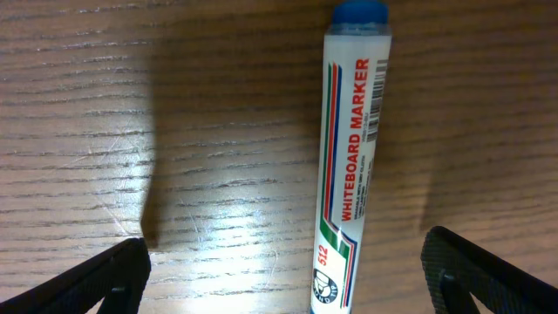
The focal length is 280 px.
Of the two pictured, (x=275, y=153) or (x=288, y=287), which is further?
(x=288, y=287)

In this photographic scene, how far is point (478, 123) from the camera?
8.8 cm

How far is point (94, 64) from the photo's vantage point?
0.078m

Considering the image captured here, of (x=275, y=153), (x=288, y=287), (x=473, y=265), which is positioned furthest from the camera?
(x=288, y=287)

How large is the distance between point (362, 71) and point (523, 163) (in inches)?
2.87

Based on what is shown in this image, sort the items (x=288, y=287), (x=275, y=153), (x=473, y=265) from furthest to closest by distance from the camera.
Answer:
(x=288, y=287) → (x=275, y=153) → (x=473, y=265)

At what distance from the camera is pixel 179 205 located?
0.097 m

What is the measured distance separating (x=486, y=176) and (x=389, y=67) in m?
0.053

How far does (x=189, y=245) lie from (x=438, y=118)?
0.311 ft

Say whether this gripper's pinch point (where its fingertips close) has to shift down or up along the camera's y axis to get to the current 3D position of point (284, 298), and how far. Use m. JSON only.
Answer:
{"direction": "down", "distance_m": 0.024}

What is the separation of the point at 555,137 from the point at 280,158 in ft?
0.293

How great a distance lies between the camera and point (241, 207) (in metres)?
0.098

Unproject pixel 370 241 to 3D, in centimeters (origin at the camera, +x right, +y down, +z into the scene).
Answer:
(3.5, 3.2, 10.5)

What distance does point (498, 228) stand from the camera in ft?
0.343

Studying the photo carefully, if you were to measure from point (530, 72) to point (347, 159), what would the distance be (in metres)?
0.062

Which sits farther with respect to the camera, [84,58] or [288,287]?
[288,287]

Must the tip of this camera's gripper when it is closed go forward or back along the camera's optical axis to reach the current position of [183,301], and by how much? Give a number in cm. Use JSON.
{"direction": "forward", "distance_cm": 2.0}

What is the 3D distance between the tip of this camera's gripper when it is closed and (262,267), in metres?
0.017

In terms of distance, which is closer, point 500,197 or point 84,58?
point 84,58

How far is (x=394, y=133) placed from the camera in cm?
8.9

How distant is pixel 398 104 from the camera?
85 millimetres

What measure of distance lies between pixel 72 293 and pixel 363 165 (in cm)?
7.6

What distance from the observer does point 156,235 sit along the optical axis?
0.101 meters

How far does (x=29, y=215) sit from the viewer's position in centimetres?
9.7

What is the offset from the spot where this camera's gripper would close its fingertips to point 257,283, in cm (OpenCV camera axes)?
(-0.7, 1.6, 1.7)

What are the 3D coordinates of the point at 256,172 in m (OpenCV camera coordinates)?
(-0.006, 0.005, 0.093)

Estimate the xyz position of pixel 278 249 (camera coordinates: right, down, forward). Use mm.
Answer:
(1, 35, 105)
